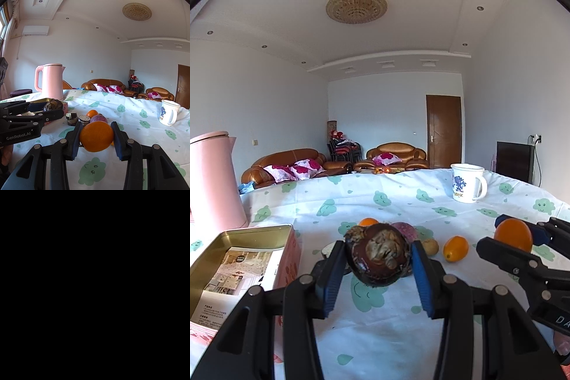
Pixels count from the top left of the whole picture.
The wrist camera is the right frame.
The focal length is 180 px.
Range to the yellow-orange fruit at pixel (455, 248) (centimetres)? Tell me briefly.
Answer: The yellow-orange fruit at pixel (455, 248) lies at roughly 21.6 cm from the camera.
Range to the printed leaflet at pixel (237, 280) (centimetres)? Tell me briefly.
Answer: The printed leaflet at pixel (237, 280) lies at roughly 16.5 cm from the camera.
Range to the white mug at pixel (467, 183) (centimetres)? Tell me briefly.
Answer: The white mug at pixel (467, 183) lies at roughly 43.1 cm from the camera.
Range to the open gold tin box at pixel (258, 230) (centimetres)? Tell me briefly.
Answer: The open gold tin box at pixel (258, 230) lies at roughly 23.6 cm from the camera.
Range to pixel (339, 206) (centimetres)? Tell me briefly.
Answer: Pixel (339, 206) lies at roughly 42.9 cm from the camera.
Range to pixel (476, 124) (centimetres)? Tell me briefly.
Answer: Pixel (476, 124) lies at roughly 322.4 cm from the camera.
